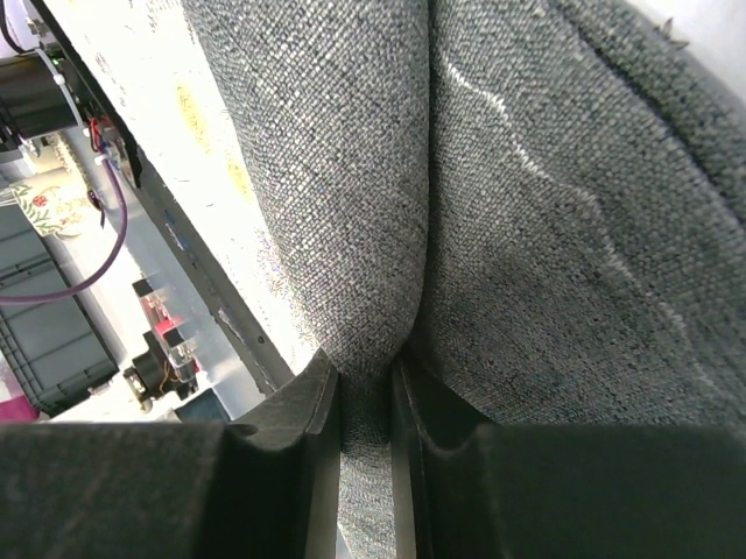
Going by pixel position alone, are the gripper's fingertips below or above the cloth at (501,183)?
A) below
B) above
A
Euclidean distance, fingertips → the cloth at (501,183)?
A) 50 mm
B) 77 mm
B
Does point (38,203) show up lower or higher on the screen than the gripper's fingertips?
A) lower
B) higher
B
